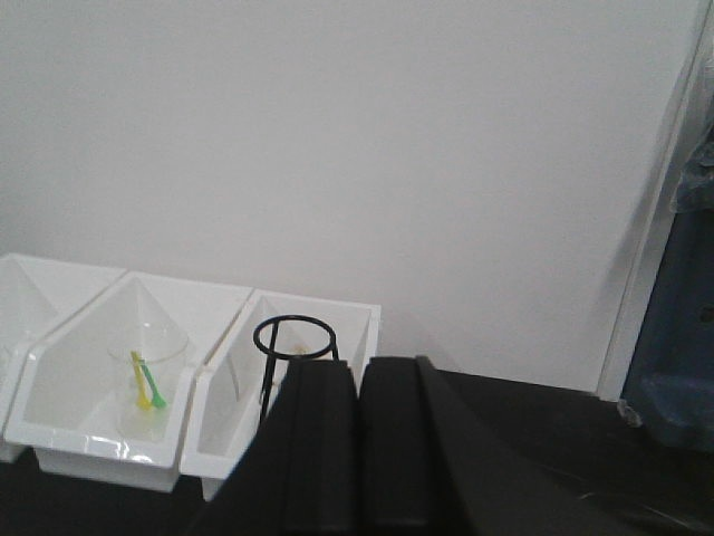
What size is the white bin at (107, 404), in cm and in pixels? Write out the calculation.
Physical span ≈ 24.1 cm
Opposite edges: (79, 476), (158, 275)
Apparent span = √((158 − 79)² + (476 − 275)²) = 216 px
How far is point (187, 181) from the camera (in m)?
0.702
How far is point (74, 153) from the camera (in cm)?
70.7
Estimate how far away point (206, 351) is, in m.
0.534
